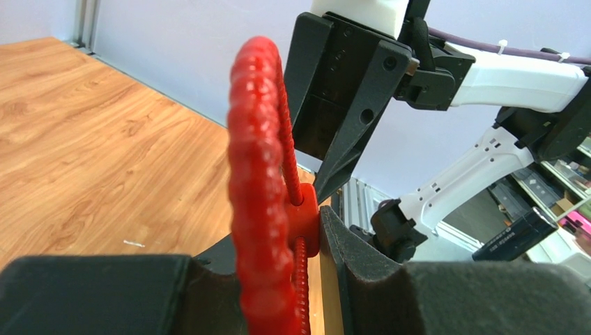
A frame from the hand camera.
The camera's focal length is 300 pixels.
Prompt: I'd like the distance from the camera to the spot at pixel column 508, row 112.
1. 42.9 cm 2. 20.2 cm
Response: 1

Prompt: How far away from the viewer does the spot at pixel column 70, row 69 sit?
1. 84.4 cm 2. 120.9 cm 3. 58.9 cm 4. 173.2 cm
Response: 3

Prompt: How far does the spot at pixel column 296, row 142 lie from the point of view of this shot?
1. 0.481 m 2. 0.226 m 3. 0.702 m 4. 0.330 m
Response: 2

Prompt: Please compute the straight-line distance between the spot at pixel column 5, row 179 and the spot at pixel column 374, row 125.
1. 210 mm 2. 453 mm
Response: 2

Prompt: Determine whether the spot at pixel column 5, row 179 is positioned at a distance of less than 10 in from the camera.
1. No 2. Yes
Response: 1

